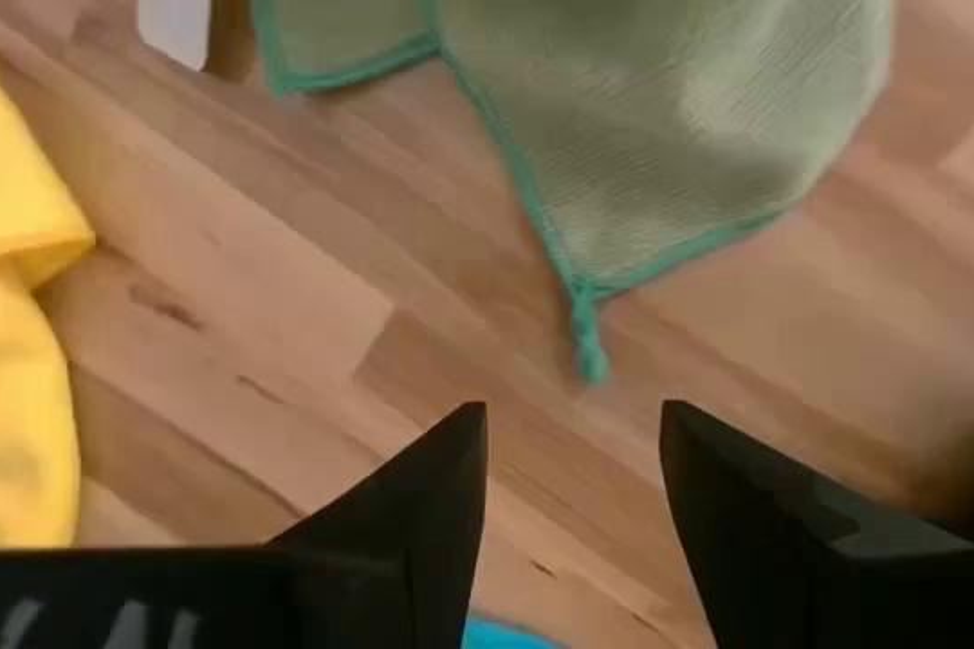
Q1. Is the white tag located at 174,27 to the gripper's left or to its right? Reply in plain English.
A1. For alignment with the white tag located at 174,27, the direction of travel is left.

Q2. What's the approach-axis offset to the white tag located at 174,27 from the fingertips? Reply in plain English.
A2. The forward distance from the fingertips along the tool axis to the white tag located at 174,27 is 12.1 centimetres.

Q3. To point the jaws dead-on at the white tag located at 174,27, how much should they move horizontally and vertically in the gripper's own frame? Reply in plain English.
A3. The in-plane displacement from the gripper axis to the white tag located at 174,27 amounts to 12.9 centimetres left and 8.2 centimetres up.

